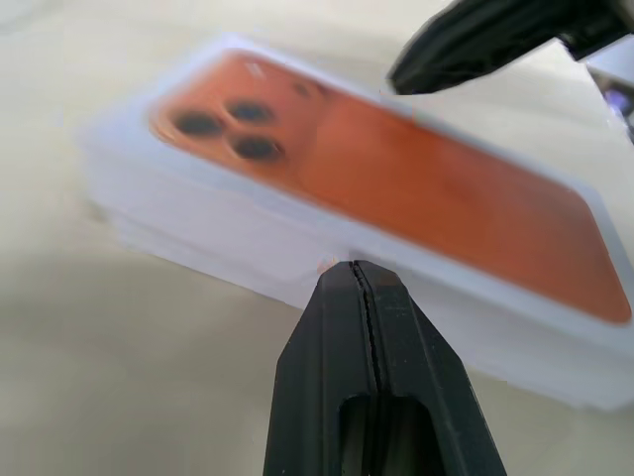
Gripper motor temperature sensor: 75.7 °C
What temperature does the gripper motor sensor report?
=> The gripper motor sensor reports 75.7 °C.
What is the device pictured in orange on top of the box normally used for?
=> Making calls and taking photographs
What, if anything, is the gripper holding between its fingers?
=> Nothing
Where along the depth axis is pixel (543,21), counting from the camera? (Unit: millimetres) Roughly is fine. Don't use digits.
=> One hundred thirty-two millimetres.
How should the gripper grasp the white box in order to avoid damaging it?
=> Gently, by its sides
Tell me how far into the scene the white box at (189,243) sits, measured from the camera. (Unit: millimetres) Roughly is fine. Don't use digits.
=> One hundred eleven millimetres.
